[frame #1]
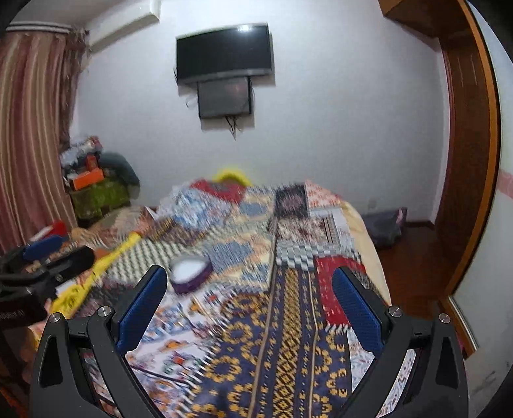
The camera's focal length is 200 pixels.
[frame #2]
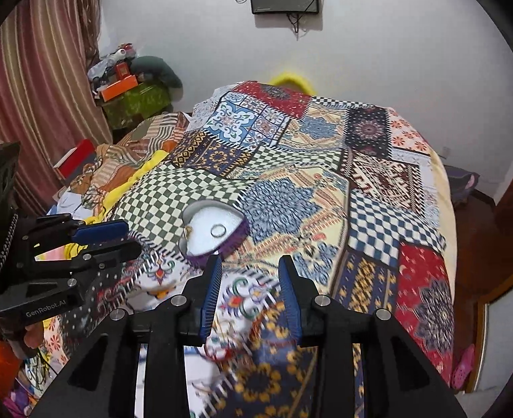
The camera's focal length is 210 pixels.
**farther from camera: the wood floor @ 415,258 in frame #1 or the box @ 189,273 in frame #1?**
wood floor

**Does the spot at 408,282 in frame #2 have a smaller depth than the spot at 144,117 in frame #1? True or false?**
true

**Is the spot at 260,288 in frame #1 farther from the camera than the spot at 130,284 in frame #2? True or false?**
true

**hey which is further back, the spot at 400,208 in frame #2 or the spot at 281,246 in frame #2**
spot at 400,208 in frame #2

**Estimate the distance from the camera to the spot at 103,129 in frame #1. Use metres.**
1.48

